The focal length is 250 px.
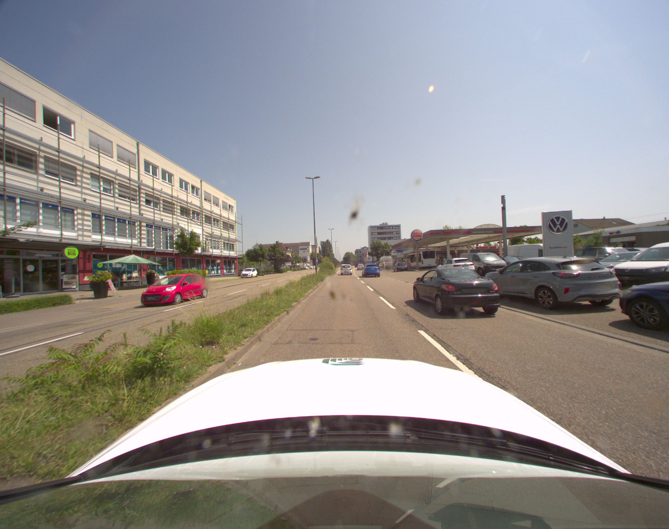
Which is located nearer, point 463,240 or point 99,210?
point 99,210

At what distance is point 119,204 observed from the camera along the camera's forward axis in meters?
22.5

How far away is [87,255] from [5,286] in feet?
16.3

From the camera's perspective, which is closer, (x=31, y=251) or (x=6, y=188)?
(x=6, y=188)

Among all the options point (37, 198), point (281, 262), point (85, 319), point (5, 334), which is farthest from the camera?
point (281, 262)

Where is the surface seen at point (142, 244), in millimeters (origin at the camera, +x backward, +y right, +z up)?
(-24857, -19567, 1757)

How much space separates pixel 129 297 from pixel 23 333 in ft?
29.7

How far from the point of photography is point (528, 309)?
772 centimetres

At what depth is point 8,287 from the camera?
49.1ft

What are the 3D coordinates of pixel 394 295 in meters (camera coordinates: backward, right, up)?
(-12.45, 2.75, -1.57)

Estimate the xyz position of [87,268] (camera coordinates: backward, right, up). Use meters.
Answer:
(-19.46, -19.58, -0.43)

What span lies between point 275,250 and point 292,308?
47.9m

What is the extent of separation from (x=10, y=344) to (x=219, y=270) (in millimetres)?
35949

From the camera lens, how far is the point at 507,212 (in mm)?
24562

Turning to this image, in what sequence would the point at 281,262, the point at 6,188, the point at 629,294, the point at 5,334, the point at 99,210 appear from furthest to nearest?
the point at 281,262 > the point at 99,210 > the point at 6,188 > the point at 5,334 > the point at 629,294

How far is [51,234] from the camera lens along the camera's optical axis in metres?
17.3

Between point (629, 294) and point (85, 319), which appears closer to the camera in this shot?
point (629, 294)

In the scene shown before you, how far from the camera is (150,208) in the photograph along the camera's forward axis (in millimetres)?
26146

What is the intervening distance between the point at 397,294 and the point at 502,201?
1914cm

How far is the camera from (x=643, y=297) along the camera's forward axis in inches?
205

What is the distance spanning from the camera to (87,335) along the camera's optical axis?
21.7ft

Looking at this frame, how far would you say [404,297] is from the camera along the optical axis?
11353mm

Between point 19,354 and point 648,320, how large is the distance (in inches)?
515
